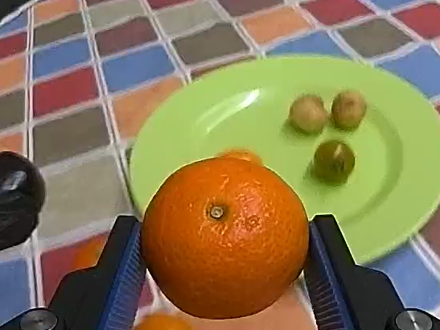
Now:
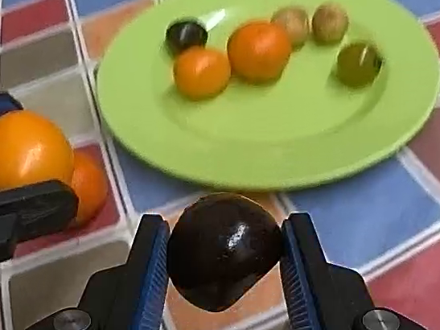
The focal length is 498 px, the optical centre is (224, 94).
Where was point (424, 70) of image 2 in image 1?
[436, 152]
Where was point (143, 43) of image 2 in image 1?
[172, 127]
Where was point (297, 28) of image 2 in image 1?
[317, 115]
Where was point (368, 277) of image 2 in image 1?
out of view
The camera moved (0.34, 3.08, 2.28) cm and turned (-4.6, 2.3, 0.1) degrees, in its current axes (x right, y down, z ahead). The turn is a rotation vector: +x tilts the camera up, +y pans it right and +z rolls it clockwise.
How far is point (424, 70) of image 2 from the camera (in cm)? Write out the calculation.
In image 1: (436, 152)
Lens distortion: too large to triangulate
Depth by eye: about 28.6 cm
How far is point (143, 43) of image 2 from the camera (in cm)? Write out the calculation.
In image 1: (172, 127)
Lens distortion: small
Corrected for the turn = (172, 127) rotated by (4.6, -2.3, -0.1) degrees = (152, 87)
Disparity in y = 87 - 43 = 44 px
Pixels from centre = 87 - 94 = -7 px
Depth = (focal length * move down - pixels from centre * move ahead) / disparity = (498 * 3.08 - (-7) * 2.28) / 44 = (1533.84 - (-15.96)) / 44 = 1549.8 / 44 = 35.2 cm
